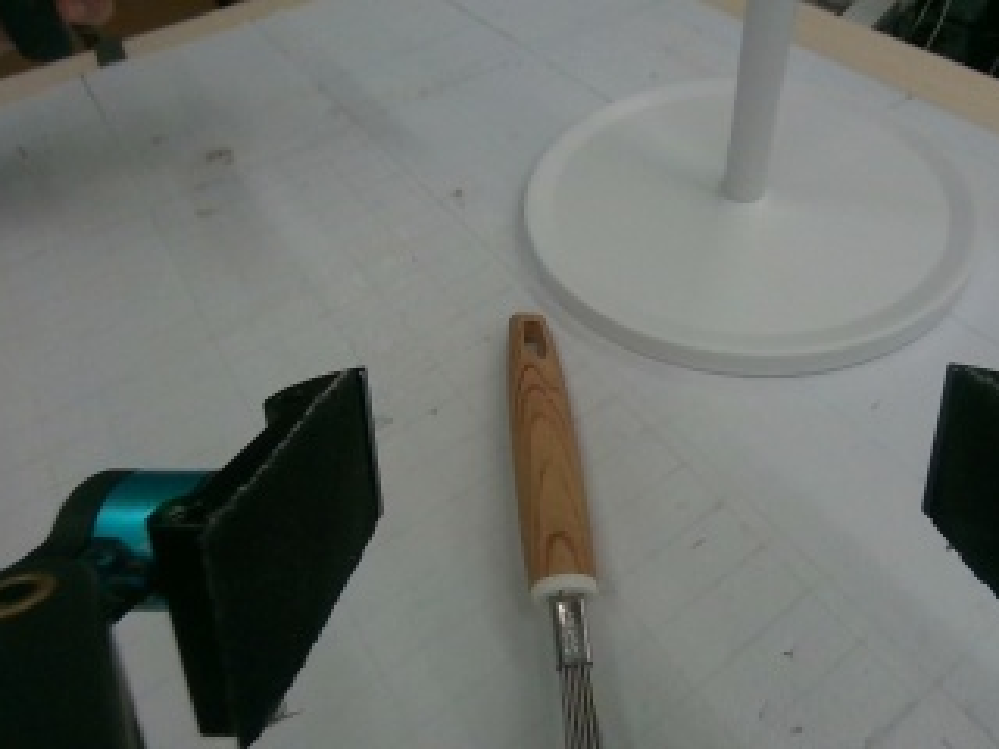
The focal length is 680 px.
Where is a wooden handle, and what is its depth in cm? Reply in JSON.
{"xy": [551, 491], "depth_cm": 21.0}
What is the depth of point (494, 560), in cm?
21.5
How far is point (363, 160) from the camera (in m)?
0.378
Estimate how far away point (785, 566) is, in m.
0.210
